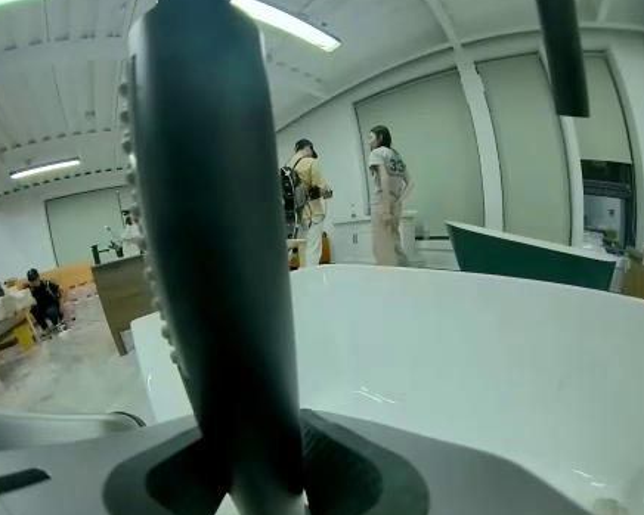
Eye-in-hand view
distance camera to point <139, 281> (meters) = 1.34
point <359, 117> compared to point <70, 408>, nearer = point <70, 408>
more distant: point <105, 304> or point <427, 194> = point <427, 194>
point <406, 285> z-depth (meters) = 0.70
distance between point <105, 304> and point <70, 408> (meters) = 0.79
point <365, 171> → point <139, 281> length (meters) = 3.23
